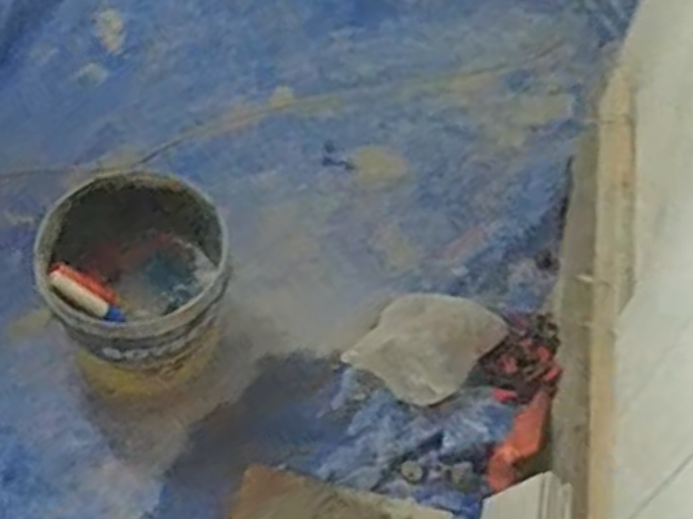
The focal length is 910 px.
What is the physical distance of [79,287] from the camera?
4.772ft

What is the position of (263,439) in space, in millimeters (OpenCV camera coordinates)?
(-147, 319, 1609)

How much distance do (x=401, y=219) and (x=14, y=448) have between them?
0.900 m

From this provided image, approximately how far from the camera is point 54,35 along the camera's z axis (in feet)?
7.210

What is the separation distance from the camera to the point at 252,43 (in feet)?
7.451

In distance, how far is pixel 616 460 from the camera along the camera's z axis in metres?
1.193

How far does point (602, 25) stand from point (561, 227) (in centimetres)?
66.3

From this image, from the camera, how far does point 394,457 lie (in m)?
1.583

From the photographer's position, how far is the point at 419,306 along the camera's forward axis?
1660 mm

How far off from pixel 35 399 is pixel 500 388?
834 millimetres

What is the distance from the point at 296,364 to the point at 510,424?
0.378m

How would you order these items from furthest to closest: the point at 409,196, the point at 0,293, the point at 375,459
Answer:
1. the point at 409,196
2. the point at 0,293
3. the point at 375,459

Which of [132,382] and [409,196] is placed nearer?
[132,382]

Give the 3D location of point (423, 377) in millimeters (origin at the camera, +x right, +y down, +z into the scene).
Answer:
(125, 204, 1628)

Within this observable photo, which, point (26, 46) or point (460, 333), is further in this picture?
point (26, 46)

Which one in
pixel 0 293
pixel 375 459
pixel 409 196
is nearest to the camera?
pixel 375 459

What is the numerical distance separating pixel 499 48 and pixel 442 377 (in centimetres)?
102.2

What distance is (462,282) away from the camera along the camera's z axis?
184.5cm

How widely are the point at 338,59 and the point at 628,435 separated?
1.329m

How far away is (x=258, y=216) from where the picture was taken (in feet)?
6.329

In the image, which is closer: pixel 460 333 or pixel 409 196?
pixel 460 333

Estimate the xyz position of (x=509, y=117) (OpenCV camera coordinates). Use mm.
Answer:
(349, -318, 2187)

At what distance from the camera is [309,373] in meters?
1.684
